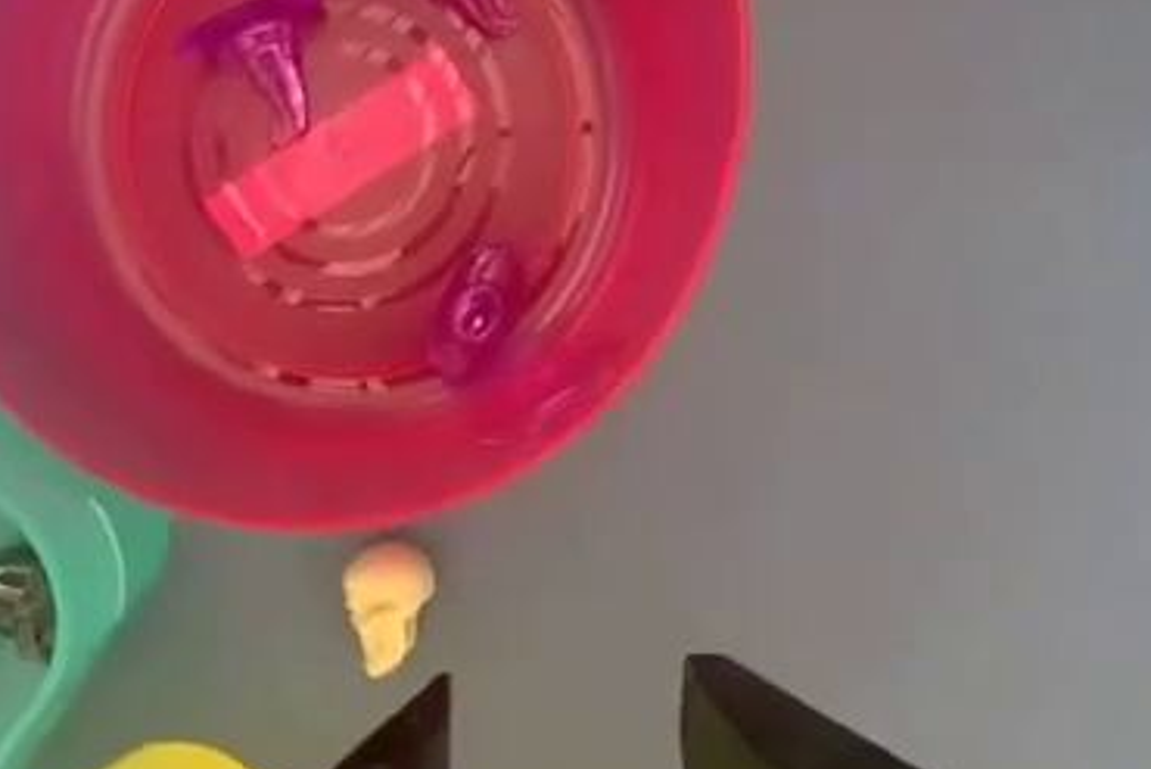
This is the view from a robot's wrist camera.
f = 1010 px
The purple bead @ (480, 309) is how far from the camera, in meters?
I'd estimate 0.174 m.
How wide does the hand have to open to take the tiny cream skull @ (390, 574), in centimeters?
That'd be about 1.5 cm.
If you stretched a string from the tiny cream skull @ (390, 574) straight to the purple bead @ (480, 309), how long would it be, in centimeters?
Estimated: 4.9 cm.
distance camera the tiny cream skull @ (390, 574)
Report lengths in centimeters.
18.2 cm from the camera.
